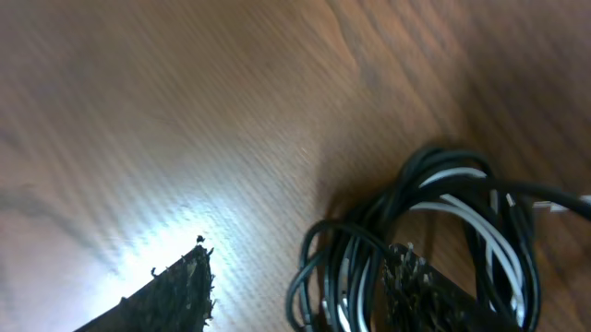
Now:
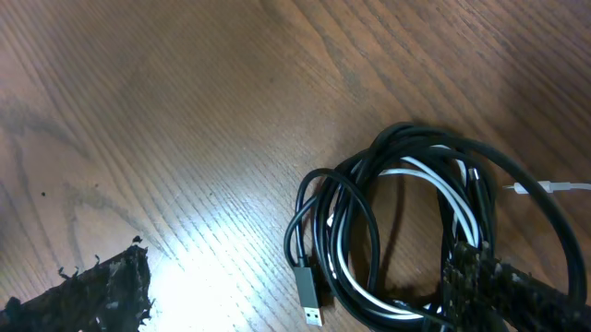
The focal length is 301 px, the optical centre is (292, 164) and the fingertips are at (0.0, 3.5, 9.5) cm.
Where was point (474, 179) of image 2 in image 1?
[508, 205]
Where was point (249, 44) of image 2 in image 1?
[244, 17]
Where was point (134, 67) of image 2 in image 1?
[86, 33]
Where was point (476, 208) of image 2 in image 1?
[517, 245]
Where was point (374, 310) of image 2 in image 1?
out of view
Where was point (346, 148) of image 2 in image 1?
[358, 158]
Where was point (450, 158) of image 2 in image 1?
[486, 189]
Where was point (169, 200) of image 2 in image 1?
[129, 210]
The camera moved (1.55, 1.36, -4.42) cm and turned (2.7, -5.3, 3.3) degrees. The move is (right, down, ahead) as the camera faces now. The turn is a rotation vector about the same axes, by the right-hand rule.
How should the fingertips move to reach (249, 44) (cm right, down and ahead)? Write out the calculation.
Same point in image 1: (244, 17)
Lens distortion: small
Corrected for the turn = (244, 17) rotated by (-2.7, 5.3, -3.3) degrees = (265, 38)
Disparity in x = 265 − 249 = 16 px
Pixels from centre = 265 − 292 = -27 px
Depth = (focal length × move right − pixels from centre × move ahead) / disparity = (301 × 1.55 − (-27) × (-4.42)) / 16 = (466.55 − 119.34) / 16 = 347.21 / 16 = 21.7 cm
Right of the camera = (x − centre x) × depth / focal length = (249 − 292) × 21.7 / 301 = -3.1 cm
Down from the camera = (y − centre y) × depth / focal length = (44 − 164) × 21.7 / 301 = -8.7 cm
Offset = (right, down, depth) − fingertips = (-3.1, -8.7, 21.7) − (0.0, 3.5, 9.5) = (-3.1, -12.2, 12.2) cm
Between the fingers? no
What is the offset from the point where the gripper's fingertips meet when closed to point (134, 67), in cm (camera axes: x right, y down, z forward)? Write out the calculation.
Same point in image 1: (86, 33)
Lens distortion: small
Corrected for the turn = (86, 33) rotated by (-2.7, 5.3, -3.3) degrees = (122, 67)
Disparity in x = 122 − 134 = -12 px
Pixels from centre = 122 − 292 = -170 px
Depth = (focal length × move right − pixels from centre × move ahead) / disparity = (301 × 1.55 − (-170) × (-4.42)) / (-12) = (466.55 − 751.4) / (-12) = -284.85 / (-12) = 23.7 cm
Right of the camera ≈ -12.6 cm
Down from the camera ≈ -7.7 cm
Offset = (right, down, depth) − fingertips = (-12.6, -7.7, 23.7) − (0.0, 3.5, 9.5) = (-12.6, -11.2, 14.2) cm
Between the fingers? no
